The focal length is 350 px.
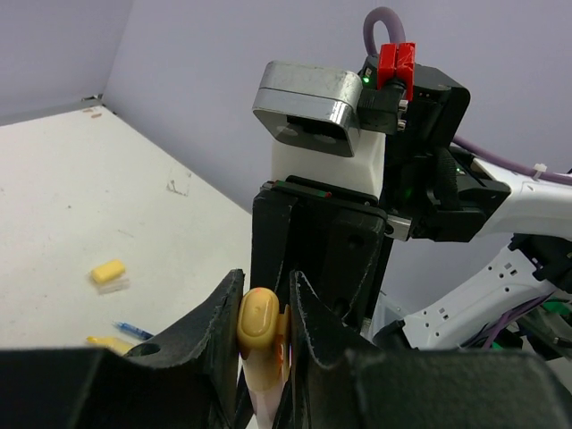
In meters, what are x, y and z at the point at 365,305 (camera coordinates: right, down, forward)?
(0.038, 0.046, 0.182)

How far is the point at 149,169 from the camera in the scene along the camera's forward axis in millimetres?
701

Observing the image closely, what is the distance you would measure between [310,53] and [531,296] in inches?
21.56

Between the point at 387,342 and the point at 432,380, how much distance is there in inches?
21.49

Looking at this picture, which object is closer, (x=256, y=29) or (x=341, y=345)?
(x=341, y=345)

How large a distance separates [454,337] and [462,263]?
1.164 feet

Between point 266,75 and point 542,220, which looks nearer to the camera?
point 266,75

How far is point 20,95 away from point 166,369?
0.770m

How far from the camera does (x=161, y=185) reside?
0.689m

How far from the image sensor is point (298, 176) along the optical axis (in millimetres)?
181

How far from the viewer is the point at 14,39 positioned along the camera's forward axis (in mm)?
540

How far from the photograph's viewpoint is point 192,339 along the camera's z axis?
0.077m

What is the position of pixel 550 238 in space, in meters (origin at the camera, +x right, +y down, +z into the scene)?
(0.301, 0.024, 0.399)

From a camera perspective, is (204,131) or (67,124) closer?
(67,124)

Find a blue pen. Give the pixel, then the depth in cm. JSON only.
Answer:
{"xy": [132, 330], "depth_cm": 44.3}

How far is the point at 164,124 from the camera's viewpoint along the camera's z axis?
812mm

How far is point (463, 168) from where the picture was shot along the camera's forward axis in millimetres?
286

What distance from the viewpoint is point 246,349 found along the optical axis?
11.6cm
